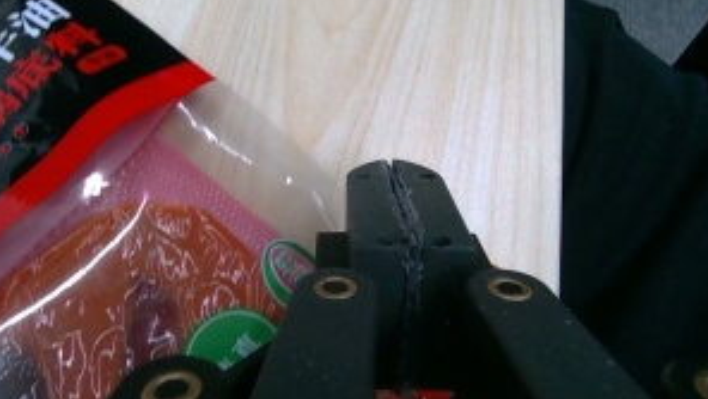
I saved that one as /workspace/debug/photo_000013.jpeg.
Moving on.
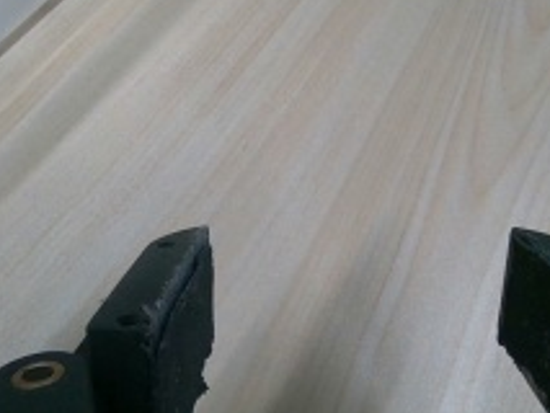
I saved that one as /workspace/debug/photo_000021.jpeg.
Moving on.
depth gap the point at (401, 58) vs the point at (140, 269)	10.0 cm.
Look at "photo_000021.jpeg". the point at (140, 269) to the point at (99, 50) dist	10.2 cm.
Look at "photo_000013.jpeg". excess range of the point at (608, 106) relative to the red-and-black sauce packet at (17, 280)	12.8 cm.
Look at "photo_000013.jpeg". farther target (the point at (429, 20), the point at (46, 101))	The point at (429, 20).
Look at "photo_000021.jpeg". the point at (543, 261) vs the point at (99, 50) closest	The point at (543, 261).
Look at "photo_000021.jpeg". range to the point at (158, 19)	17.5 cm.
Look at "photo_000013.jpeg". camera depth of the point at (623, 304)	20.6 cm.
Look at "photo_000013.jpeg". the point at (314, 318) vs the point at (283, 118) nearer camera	The point at (314, 318).
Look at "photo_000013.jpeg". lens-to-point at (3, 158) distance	9.9 cm.
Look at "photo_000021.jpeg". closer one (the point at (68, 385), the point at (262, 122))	The point at (68, 385).
